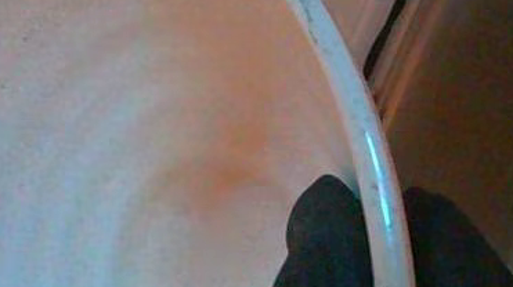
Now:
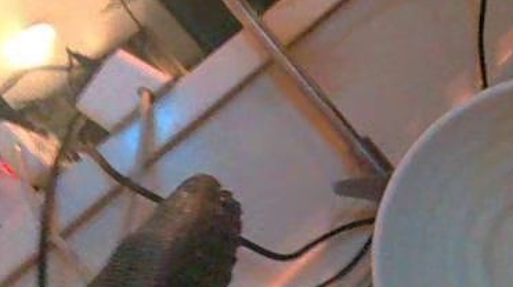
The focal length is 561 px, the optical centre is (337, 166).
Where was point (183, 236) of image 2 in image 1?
on the gripper
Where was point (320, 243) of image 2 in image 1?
hidden
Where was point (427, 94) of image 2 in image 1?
out of view
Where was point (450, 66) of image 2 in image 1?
out of view
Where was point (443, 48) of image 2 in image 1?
out of view
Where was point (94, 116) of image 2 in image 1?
hidden
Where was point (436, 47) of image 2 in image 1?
out of view
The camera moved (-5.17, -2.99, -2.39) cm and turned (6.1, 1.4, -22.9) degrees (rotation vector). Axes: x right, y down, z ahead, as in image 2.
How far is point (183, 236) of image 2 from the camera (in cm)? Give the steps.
Same point in image 1: it moves with the camera, so can't triangulate
Estimated depth ~ 8.0 cm
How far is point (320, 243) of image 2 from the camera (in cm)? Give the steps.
Same point in image 1: hidden, so can't triangulate
Estimated depth ~ 53.5 cm
